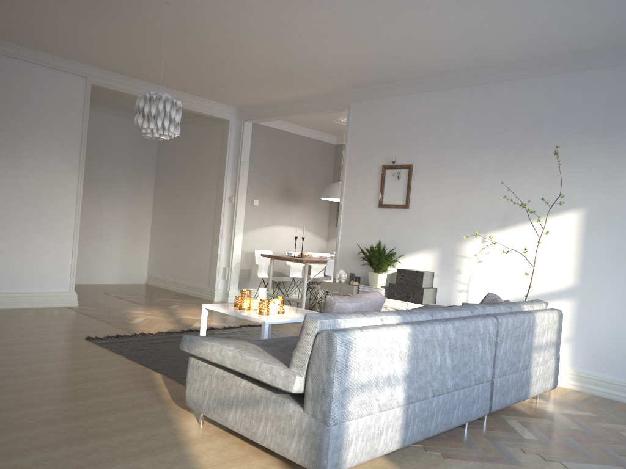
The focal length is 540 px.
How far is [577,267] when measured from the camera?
14.8 feet

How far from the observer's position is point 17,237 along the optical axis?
5.88m

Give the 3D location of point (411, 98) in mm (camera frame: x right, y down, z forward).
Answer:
(1050, -1545, 5767)

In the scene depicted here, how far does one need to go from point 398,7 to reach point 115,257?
6.46 m

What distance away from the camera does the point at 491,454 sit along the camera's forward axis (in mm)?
2900

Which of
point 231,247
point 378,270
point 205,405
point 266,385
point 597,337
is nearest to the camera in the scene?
point 266,385

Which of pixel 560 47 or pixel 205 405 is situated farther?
pixel 560 47

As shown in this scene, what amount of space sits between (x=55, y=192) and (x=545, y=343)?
17.3 feet

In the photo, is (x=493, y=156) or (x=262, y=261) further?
(x=262, y=261)

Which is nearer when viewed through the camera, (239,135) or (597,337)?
(597,337)

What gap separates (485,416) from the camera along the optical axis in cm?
344

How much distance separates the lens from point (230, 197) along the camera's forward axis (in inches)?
308

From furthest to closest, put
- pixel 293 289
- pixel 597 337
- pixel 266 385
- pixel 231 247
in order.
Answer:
pixel 293 289 → pixel 231 247 → pixel 597 337 → pixel 266 385

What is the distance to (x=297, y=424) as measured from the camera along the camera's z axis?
2.35 metres

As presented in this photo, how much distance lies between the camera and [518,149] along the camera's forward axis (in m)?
4.93

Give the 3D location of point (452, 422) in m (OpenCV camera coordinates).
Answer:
(0.76, 0.98, 2.95)

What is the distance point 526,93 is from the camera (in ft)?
16.1

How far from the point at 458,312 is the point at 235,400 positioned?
1367mm

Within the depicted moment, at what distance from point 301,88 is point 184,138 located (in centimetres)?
289

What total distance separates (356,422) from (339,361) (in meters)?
0.32

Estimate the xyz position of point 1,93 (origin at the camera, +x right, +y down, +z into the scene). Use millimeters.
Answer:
(-3260, -1564, 5673)

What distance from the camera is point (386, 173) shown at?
595cm

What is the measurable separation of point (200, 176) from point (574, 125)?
535cm
